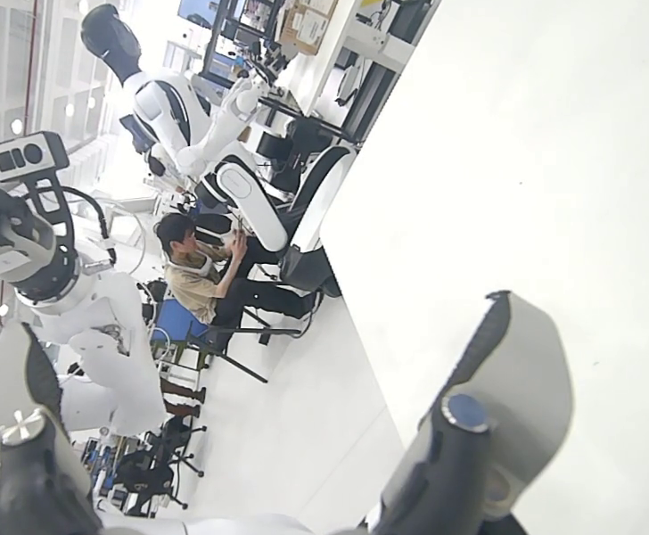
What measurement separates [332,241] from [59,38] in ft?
17.220

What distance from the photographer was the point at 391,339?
390mm

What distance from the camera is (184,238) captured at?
180.6cm

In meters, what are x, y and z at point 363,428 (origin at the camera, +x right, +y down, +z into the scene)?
(0.138, 0.632, 1.541)

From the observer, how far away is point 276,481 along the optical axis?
2141 mm

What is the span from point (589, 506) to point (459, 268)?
175mm

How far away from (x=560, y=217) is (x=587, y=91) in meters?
0.080

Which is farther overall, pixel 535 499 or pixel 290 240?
pixel 290 240

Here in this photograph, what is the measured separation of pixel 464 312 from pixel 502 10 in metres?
0.269

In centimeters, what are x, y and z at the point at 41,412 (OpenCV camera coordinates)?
(-6.1, 3.1, 7.5)

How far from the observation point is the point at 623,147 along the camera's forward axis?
24.4 cm

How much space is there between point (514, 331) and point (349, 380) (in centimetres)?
172.2

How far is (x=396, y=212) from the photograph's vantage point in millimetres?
456

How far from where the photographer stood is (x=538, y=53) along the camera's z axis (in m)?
0.325

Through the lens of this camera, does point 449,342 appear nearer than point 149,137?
Yes

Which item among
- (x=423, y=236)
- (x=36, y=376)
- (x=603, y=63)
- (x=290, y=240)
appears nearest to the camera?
(x=36, y=376)

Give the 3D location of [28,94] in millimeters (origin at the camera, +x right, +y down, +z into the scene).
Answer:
(-3351, -1935, 4169)

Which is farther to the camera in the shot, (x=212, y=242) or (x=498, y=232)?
(x=212, y=242)

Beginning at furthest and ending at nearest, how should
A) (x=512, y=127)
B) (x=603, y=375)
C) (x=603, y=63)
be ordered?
(x=512, y=127) > (x=603, y=63) > (x=603, y=375)

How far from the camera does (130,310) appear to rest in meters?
0.440

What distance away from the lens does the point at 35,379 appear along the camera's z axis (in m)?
0.084

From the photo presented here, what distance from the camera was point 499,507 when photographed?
0.080m

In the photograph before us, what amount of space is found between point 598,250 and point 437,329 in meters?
0.127
